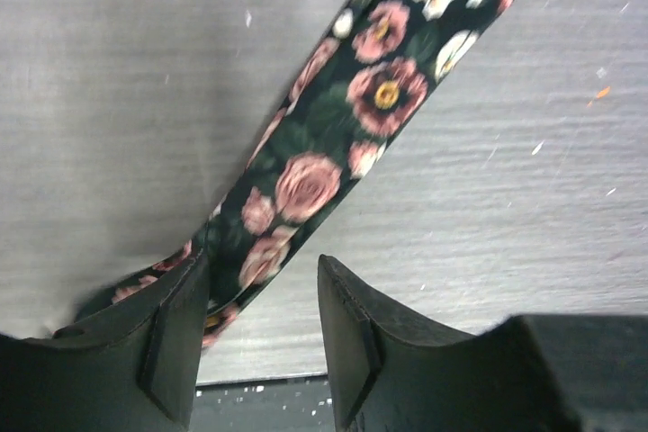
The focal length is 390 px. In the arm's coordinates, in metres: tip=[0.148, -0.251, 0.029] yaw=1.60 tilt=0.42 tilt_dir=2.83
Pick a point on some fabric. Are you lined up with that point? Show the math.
Fabric: pixel (393, 44)
Spot straight below the gripper: (258, 252)
Offset right in the picture ≈ 0.046 m
Offset up in the picture ≈ 0.077 m
Picture right, in the arm's axes = (cos(yaw), sin(yaw)) = (cos(1.60), sin(1.60)) = (-0.029, 1.000)
Picture up, in the arm's axes = (-sin(yaw), cos(yaw)) = (-1.000, -0.029)
Move = offset right · picture right + offset up · picture up = 0.046 · (-0.029, 1.000) + 0.077 · (-1.000, -0.029) = (-0.078, 0.044) m
Target = tip + move = (0.148, -0.251) + (-0.078, 0.044) = (0.070, -0.207) m
Length of the move = √((-0.078)² + 0.044²) = 0.090 m
Lined up (within 0.02 m)? 0.090 ≥ 0.02, so no
